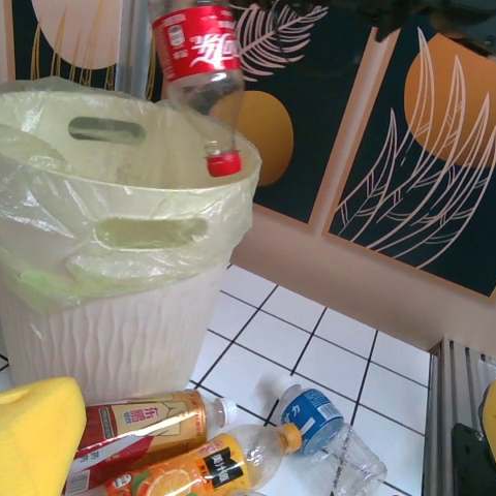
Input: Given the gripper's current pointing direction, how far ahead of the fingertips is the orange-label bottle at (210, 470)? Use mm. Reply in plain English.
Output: Along where the gripper points, the separation between its tips and the orange-label bottle at (210, 470) is 175 mm.
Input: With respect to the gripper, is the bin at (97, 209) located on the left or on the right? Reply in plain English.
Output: In this image, the bin sits on the gripper's left.
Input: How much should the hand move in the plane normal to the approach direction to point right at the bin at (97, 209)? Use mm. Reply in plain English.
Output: In the gripper's own frame, pointing the fingers straight at the bin at (97, 209) calls for a shift of 130 mm left and 29 mm down.
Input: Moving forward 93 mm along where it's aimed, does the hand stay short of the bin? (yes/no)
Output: yes
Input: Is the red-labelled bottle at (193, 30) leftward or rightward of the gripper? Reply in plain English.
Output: Measured against the claw, the red-labelled bottle at (193, 30) lies left.
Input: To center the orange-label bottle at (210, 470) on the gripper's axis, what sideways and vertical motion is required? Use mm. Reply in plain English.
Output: The in-plane displacement from the gripper axis to the orange-label bottle at (210, 470) amounts to 65 mm left and 275 mm down.
